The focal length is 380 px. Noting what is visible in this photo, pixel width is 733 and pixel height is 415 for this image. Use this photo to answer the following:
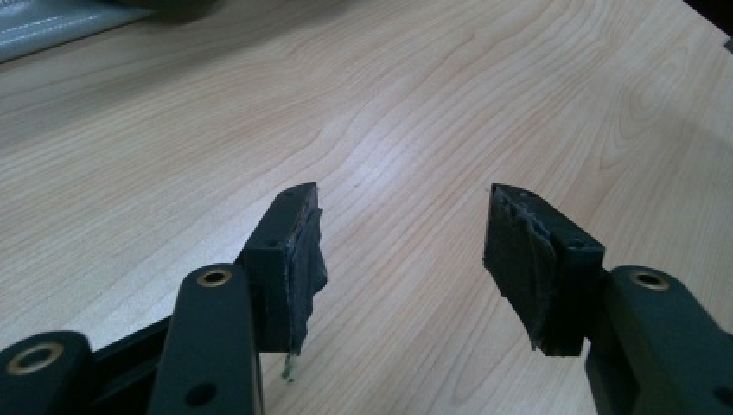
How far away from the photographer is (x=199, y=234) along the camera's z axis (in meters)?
0.151

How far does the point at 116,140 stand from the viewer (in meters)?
0.159

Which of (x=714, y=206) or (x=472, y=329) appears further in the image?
(x=714, y=206)

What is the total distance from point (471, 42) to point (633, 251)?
0.174 metres

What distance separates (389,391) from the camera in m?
0.145

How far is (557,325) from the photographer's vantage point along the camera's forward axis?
7.8 cm

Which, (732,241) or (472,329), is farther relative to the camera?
(732,241)

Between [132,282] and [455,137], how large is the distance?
0.175 m

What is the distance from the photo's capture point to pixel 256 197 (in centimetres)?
16.6

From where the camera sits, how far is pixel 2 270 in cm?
12.6

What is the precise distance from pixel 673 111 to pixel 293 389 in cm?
36.3

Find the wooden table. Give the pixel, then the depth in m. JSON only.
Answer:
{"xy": [260, 111], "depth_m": 0.188}

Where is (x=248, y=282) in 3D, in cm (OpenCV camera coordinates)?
(-2.2, 1.4, 6.9)

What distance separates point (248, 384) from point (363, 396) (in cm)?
10.6

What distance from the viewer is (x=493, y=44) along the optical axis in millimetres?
277

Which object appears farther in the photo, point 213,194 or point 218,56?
point 218,56

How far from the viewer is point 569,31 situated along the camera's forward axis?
1.050 feet

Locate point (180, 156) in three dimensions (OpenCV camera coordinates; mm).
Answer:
(-82, -22, 164)
